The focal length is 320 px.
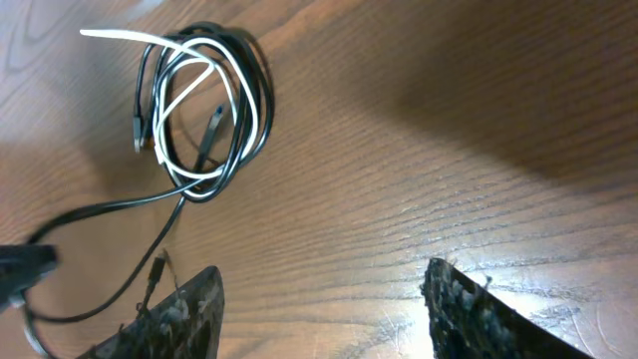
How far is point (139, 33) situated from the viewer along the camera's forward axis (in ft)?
0.95

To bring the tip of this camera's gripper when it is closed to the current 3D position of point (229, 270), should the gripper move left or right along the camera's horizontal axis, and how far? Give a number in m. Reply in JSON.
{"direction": "left", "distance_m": 0.068}

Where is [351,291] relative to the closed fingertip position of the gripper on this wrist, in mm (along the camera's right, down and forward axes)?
(22, 35, 104)

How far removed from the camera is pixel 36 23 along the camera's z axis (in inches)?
16.22

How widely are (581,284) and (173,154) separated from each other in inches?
11.29

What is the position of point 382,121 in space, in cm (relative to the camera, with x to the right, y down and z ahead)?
(3.7, -3.2, 18.1)

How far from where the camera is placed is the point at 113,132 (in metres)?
0.33

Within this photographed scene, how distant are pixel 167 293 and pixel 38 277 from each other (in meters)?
0.11

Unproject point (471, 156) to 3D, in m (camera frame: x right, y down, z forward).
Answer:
(0.076, -0.011, 0.159)

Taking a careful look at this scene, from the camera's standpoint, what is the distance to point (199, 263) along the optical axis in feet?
0.90

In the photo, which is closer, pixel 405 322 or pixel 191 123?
pixel 405 322

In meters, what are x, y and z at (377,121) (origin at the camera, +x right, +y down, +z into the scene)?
(0.035, -0.032, 0.183)

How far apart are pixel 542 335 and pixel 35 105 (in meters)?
0.58

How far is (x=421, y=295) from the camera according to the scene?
0.579 ft

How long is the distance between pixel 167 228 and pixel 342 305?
17.8 centimetres

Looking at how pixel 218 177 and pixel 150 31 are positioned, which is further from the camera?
pixel 150 31

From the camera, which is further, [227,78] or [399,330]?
[227,78]

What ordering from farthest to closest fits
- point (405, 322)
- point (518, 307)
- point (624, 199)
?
point (405, 322) → point (518, 307) → point (624, 199)

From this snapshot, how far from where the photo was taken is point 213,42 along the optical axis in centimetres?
23.3

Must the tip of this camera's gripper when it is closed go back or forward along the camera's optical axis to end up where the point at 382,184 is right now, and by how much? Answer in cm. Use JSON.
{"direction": "forward", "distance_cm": 8.9}

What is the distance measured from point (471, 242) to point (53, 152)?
19.40 inches

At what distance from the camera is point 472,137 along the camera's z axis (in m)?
0.16

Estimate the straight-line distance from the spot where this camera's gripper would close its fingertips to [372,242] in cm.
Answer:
10.0

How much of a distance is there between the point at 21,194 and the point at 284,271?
1.637ft

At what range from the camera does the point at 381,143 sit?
18.2 centimetres

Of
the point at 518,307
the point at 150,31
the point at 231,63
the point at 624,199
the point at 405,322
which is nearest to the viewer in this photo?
the point at 624,199

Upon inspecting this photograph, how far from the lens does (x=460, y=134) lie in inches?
6.32
